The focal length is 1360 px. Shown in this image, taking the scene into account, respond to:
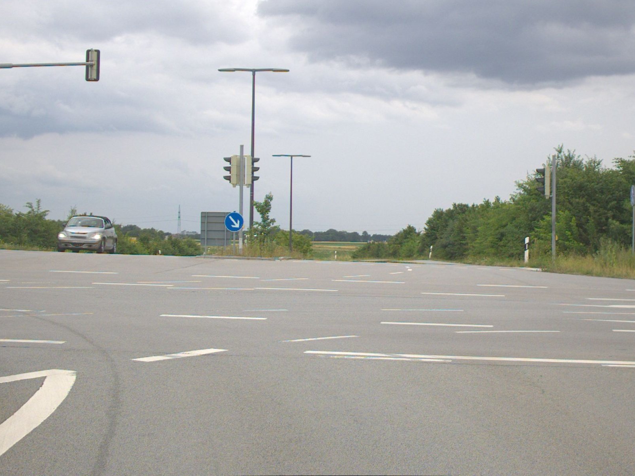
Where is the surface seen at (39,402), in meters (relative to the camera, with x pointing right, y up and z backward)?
(-2.10, -1.23, -10.27)

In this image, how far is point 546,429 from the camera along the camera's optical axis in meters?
9.76

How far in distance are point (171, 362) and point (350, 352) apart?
6.82ft

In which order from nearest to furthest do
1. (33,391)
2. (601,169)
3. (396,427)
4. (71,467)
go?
1. (71,467)
2. (396,427)
3. (33,391)
4. (601,169)

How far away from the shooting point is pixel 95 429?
9.20 meters

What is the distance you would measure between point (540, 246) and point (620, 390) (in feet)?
115

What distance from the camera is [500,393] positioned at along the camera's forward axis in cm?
1165

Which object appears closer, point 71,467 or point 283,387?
point 71,467

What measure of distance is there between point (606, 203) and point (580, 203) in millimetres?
948

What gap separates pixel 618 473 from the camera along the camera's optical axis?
26.8 feet

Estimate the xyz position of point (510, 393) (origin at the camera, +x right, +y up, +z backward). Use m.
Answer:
(1.67, -1.33, -11.71)

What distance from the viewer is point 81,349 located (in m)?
13.9

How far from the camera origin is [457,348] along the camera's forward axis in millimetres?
15087

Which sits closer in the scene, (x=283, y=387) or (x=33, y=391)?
(x=33, y=391)

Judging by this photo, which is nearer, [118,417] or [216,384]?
[118,417]

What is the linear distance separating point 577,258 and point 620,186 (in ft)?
33.6

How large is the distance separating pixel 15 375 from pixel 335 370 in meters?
2.96

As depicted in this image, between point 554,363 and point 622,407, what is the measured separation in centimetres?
283

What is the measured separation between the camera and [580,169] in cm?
5100

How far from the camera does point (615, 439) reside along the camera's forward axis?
9400mm

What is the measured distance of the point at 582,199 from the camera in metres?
49.8

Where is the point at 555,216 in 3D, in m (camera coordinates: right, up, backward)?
(9.49, 0.84, -54.03)

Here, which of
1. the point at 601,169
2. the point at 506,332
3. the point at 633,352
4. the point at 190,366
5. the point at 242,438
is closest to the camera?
the point at 242,438
